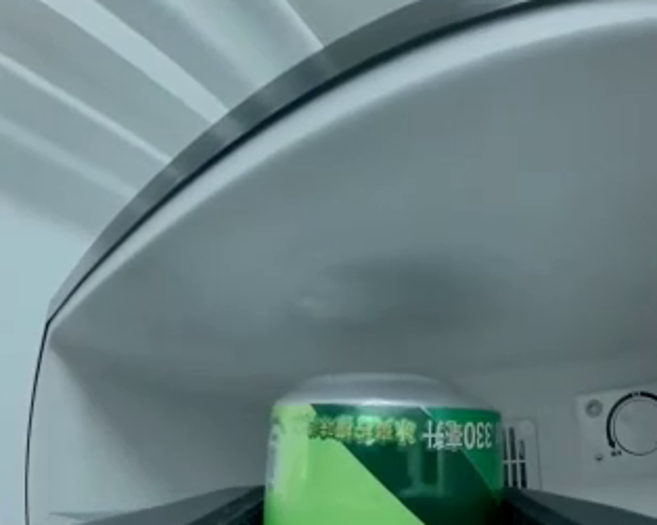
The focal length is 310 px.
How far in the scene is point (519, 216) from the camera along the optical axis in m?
0.060

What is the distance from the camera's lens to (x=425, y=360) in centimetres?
16.3

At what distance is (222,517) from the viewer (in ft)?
0.187

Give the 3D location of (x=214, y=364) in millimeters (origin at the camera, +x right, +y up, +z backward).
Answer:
(-70, -59, -182)

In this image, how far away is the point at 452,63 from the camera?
1.56 inches

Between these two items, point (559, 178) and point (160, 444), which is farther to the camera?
point (160, 444)

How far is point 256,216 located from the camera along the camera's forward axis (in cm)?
7.0

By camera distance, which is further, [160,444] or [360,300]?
[160,444]

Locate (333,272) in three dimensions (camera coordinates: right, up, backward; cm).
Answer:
(0.1, -0.3, -8.7)

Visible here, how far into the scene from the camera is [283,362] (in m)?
0.174

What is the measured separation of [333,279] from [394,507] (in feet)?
0.198

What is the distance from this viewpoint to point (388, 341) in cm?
13.7

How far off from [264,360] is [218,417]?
0.345 ft

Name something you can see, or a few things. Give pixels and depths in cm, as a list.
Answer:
- thermostat dial (639, 423): 11.9 cm

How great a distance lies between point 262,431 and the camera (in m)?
0.256

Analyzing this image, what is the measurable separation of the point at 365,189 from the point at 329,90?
1.8 cm

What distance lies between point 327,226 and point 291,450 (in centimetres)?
4.8

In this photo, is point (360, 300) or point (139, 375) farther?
point (139, 375)
